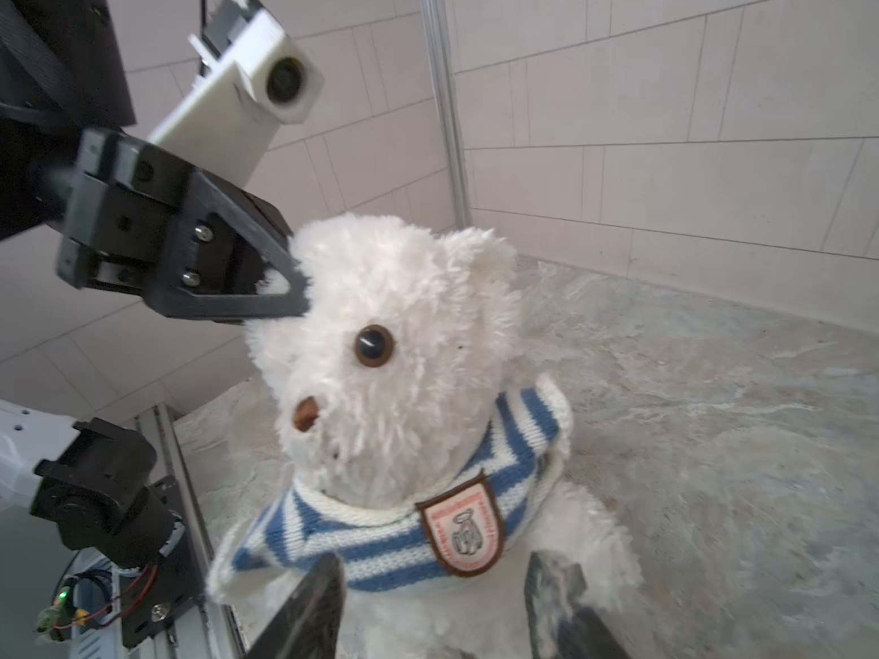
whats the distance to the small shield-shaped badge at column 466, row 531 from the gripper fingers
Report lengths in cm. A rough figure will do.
about 5 cm
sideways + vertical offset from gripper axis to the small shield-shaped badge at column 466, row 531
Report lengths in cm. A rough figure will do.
right: 2 cm and down: 3 cm
